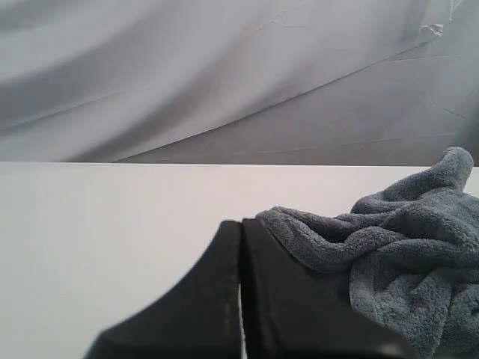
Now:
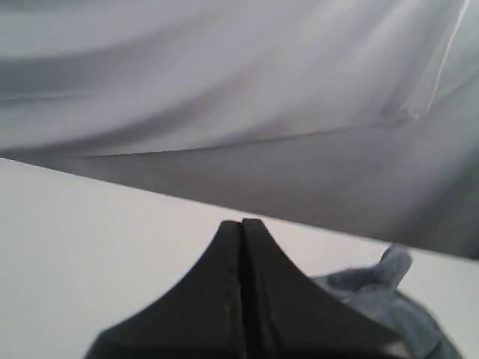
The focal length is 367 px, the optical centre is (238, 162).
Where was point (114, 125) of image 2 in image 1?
[131, 122]
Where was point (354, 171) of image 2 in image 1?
[386, 111]
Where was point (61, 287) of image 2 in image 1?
[104, 255]
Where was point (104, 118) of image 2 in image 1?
[120, 117]
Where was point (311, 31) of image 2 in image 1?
out of view
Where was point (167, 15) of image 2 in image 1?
out of view
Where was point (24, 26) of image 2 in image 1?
[24, 43]
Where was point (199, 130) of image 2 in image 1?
[215, 107]
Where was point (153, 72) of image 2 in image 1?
[157, 58]
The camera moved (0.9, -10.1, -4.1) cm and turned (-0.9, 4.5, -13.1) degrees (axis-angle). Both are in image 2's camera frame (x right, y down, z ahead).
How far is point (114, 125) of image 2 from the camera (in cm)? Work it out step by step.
Same point in image 1: (131, 122)
Lens distortion: small
With the camera's turn undone = (131, 122) rotated by (0.9, -4.5, 13.1) degrees = (112, 88)
Shift in y = 88 - 125 = -37 px
Pixels from centre = 88 - 162 = -74 px
Depth = (focal length · move down - pixels from centre · move ahead) / shift = (367 · (-10.1) - (-74) · (-4.1)) / (-37) = (-3706.7 - 303.4) / (-37) = -4010.1 / (-37) = 108.4 cm
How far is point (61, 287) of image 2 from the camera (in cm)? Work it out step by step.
Same point in image 1: (104, 255)
Lens distortion: small
With the camera's turn undone = (104, 255) rotated by (0.9, -4.5, 13.1) degrees = (53, 215)
Shift in y = 215 - 287 = -72 px
Pixels from centre = 215 - 162 = 53 px
Depth = (focal length · move down - pixels from centre · move ahead) / shift = (367 · (-10.1) - 53 · (-4.1)) / (-72) = (-3706.7 - (-217.3)) / (-72) = -3489.4 / (-72) = 48.5 cm
